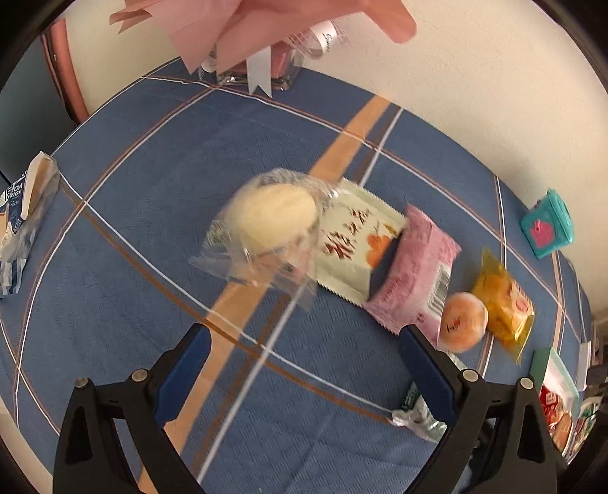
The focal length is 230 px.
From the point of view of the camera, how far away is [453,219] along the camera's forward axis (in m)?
0.211

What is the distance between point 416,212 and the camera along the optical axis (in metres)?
0.181

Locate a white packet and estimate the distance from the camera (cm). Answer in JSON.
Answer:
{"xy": [353, 243], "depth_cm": 16.1}

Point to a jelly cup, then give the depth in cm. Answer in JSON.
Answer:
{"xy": [464, 321], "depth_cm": 14.6}

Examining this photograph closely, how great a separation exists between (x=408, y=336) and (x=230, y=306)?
0.366ft

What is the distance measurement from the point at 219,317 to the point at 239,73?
313 mm

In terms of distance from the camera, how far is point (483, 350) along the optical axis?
0.166m

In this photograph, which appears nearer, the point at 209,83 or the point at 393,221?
the point at 393,221

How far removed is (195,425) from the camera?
0.116 meters

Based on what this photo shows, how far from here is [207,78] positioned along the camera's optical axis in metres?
0.250

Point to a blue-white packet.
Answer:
(23, 224)

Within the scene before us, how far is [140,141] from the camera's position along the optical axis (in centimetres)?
19.3

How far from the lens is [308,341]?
0.491ft

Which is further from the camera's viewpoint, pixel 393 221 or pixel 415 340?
pixel 393 221

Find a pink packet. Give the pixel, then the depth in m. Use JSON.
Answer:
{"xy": [414, 274], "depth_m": 0.146}

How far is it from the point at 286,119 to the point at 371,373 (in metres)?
0.261

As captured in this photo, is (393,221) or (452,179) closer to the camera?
(393,221)

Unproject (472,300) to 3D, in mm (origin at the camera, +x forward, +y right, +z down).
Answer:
(145, 133, 30)

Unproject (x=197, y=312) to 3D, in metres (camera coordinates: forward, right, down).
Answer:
(0.144, -0.071, 0.035)

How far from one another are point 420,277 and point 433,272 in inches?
0.49

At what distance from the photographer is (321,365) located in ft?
0.478

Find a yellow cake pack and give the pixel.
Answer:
(504,300)
